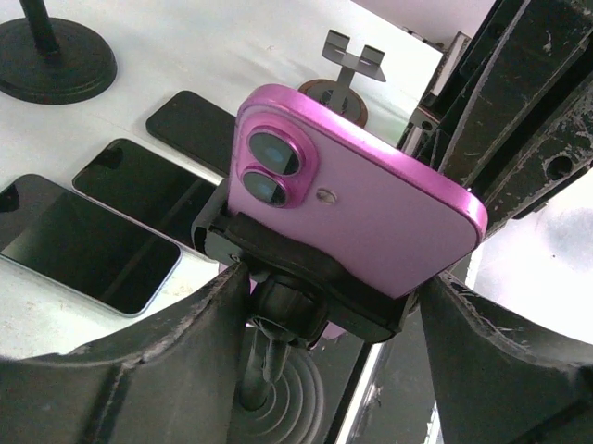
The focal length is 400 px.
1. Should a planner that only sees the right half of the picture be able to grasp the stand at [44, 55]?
no
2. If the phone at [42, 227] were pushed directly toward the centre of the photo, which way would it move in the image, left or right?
right
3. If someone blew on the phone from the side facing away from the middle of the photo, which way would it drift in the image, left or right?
right
